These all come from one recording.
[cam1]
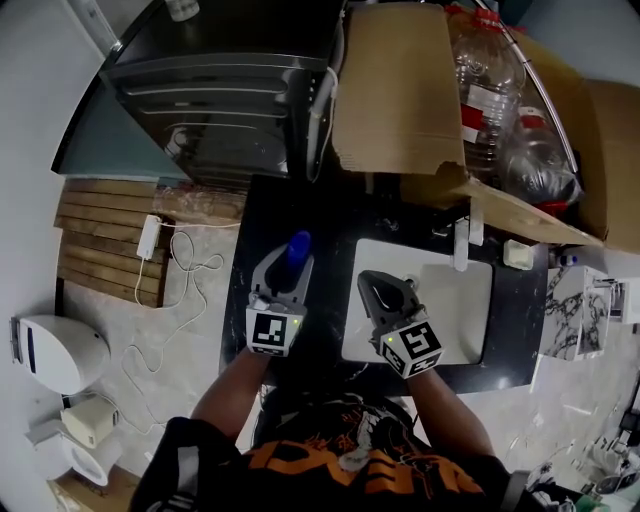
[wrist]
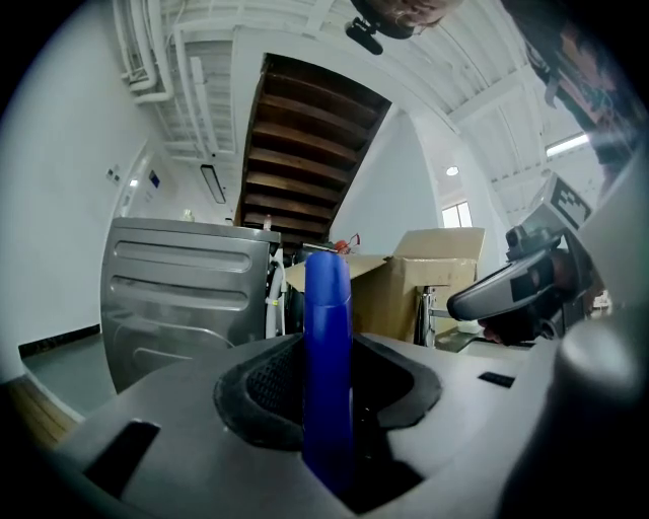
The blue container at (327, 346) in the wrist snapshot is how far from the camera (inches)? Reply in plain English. The camera is 3.1 inches from the blue container at (327, 346) in the wrist snapshot.
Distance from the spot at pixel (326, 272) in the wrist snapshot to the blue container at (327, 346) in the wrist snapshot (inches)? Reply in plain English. Somewhere around 1.7 inches.
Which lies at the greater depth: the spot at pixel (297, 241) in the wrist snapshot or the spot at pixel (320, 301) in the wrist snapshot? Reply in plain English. The spot at pixel (297, 241) in the wrist snapshot is deeper.
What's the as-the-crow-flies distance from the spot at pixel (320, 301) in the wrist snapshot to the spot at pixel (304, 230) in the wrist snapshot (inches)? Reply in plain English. Looks like 84.3 inches.
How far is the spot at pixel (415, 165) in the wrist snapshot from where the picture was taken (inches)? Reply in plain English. Maybe 40.5 inches.
